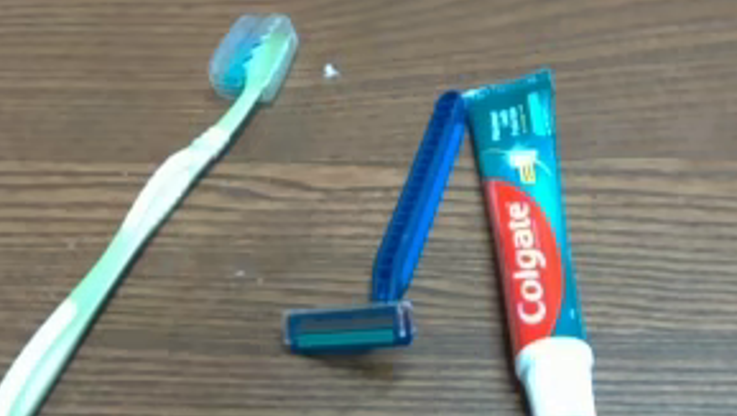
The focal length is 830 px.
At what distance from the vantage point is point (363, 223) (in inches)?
10.96

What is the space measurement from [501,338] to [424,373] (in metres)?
0.026

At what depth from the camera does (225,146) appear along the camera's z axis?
0.308 metres

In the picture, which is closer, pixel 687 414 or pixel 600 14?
pixel 687 414

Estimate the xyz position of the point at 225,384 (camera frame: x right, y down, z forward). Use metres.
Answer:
(-0.041, 0.051, 0.242)

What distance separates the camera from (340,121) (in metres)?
0.312

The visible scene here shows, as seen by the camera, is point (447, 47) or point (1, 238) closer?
point (1, 238)

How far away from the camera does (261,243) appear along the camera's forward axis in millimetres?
276

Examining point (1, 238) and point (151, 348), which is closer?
point (151, 348)

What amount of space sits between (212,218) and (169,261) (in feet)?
0.071

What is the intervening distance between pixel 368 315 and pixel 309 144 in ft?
0.282

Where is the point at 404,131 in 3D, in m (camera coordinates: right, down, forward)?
(0.014, -0.028, 0.306)

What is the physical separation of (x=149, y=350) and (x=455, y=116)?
132mm

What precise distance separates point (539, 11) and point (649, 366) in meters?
0.173

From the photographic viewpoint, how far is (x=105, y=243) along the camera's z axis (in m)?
0.281

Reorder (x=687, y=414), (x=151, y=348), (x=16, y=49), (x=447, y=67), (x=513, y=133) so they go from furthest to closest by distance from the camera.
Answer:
(x=16, y=49)
(x=447, y=67)
(x=513, y=133)
(x=151, y=348)
(x=687, y=414)

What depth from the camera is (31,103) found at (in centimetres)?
33.2

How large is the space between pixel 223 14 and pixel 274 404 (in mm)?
190

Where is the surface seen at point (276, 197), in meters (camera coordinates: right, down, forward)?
(-0.031, -0.003, 0.289)

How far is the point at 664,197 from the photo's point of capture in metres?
0.275

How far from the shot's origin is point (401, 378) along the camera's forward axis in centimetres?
23.8

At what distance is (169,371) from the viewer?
247mm

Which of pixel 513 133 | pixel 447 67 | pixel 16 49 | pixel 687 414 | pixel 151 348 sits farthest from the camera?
pixel 16 49
